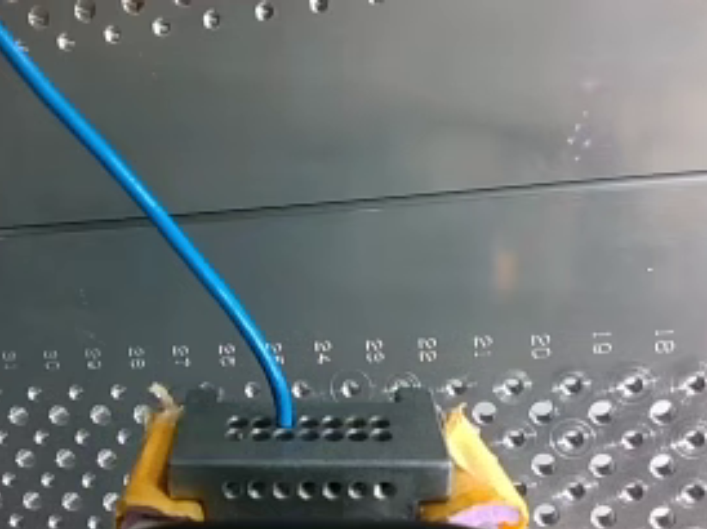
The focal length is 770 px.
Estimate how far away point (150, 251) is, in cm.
31.0
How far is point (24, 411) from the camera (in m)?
0.34
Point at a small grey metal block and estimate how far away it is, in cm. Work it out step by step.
Position in the image: (357, 465)
Opposite edges: (171, 454), (447, 454)
Apparent size = 447 − 171 = 276 px
True size ≈ 3.9 cm
Depth = focal length × true size ÷ apparent size = 770 × 3.9 ÷ 276 = 10.9 cm
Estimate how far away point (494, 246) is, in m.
0.28
